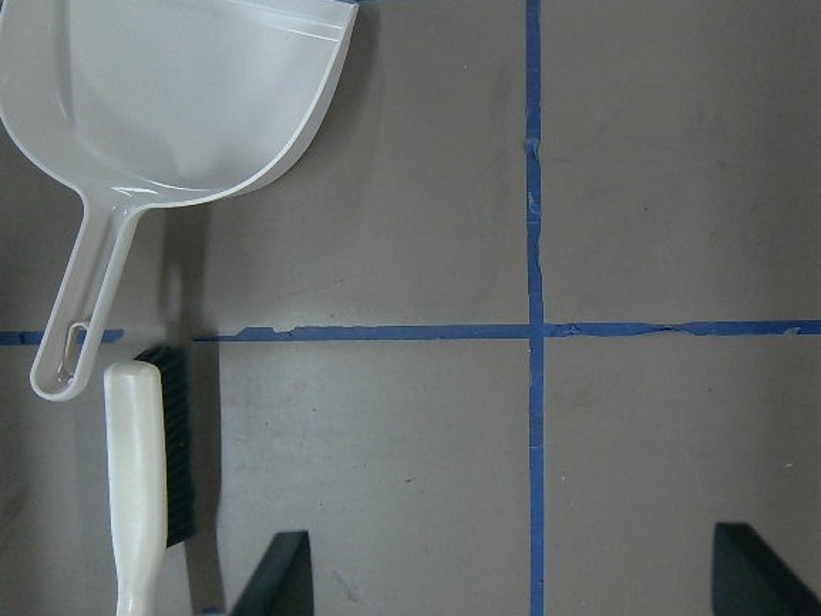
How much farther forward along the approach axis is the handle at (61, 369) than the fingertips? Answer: Roughly 24.3 centimeters.
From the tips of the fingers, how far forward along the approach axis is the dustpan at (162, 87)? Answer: Roughly 32.8 centimeters.
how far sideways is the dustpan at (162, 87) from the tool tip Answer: 22.2 centimeters to the left.
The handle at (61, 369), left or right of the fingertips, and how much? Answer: 25.5 centimeters to the left.
